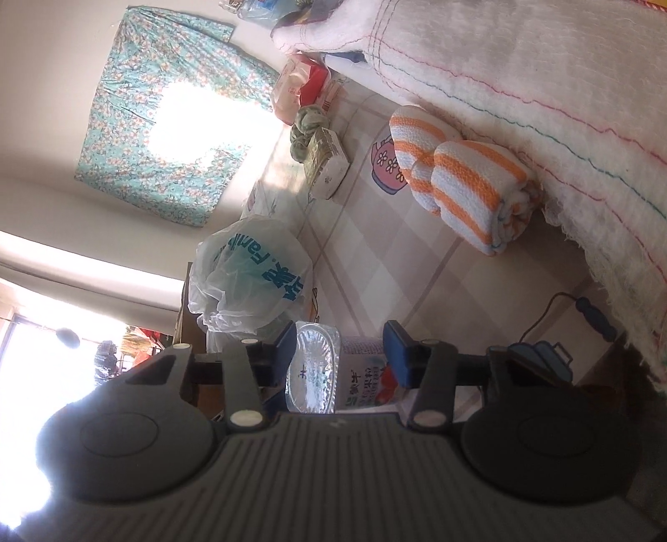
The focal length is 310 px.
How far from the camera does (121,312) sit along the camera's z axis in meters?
1.575

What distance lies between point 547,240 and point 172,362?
161 mm

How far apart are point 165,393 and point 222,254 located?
324 mm

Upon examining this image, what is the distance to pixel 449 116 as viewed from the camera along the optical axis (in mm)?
161

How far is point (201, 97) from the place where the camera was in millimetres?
1603

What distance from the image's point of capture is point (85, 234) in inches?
58.39

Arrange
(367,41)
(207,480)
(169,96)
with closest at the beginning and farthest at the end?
(207,480) → (367,41) → (169,96)

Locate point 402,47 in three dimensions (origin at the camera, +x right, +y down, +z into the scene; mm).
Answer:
(42, -137, 172)

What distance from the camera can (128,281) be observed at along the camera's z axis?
1.572 metres

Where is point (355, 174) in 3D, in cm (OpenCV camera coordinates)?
(1.7, -7.8, 30.0)

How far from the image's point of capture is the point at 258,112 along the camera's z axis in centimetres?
177.2

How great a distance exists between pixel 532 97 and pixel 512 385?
0.108 metres

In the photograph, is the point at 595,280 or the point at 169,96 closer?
the point at 595,280

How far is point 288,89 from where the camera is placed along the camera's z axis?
1.509 ft

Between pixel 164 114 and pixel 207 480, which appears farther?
pixel 164 114

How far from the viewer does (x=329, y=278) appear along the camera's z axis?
30.6cm

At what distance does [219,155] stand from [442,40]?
196.9 centimetres

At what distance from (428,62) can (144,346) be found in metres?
3.163

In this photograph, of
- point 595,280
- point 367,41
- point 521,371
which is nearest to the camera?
point 521,371

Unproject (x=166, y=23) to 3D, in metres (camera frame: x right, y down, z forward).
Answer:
(-1.001, -1.347, 1.232)

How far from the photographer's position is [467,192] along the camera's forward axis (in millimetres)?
121

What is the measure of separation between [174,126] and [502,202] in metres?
2.041

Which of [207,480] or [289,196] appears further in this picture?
[289,196]
